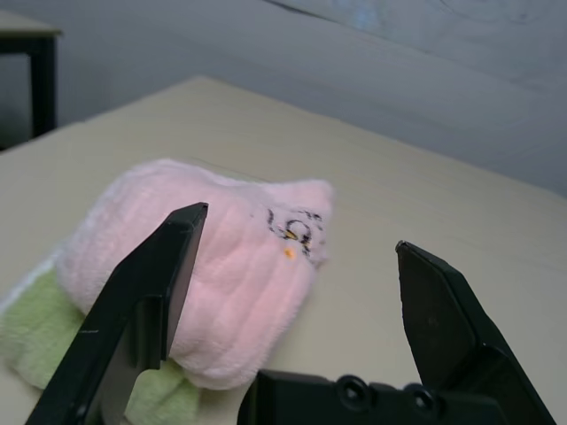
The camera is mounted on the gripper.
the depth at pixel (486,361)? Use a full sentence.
In this image, the depth of pixel (486,361) is roughly 8.0 centimeters.

